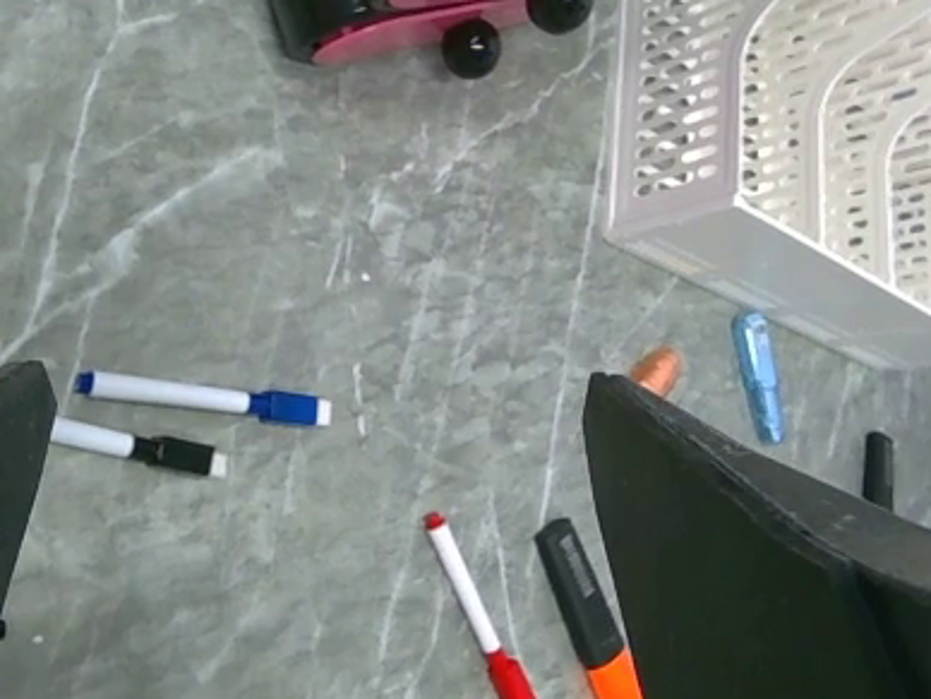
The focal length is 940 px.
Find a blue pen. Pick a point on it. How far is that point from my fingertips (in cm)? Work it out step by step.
Where the fingertips would meet: at (314, 389), depth ≈ 14.9 cm
Blue pen: at (752, 337), depth ≈ 60.9 cm
Forward = object depth − fingertip depth = 60.9 − 14.9 = 46.0 cm
Right of the fingertips ≈ 26.7 cm
Down from the fingertips ≈ 2.1 cm
Distance = √(forward² + right² + down²) = √(46.0² + 26.7² + 2.1²) = 53.2 cm
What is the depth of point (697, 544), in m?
0.100
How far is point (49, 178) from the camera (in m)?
0.366
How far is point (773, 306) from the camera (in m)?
0.622
